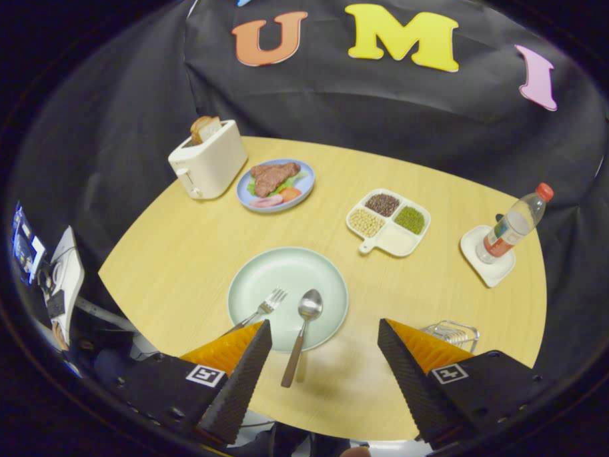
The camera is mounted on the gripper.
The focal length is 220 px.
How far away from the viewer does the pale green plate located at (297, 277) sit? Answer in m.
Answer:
0.363 m.
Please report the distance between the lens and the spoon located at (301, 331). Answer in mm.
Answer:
292 mm.
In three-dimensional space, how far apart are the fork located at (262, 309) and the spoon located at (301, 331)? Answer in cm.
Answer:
7.8 cm.
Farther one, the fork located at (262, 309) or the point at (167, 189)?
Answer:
The point at (167, 189).
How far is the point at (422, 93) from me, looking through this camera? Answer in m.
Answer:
0.447 m.
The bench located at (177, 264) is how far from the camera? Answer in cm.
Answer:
40.8 cm.
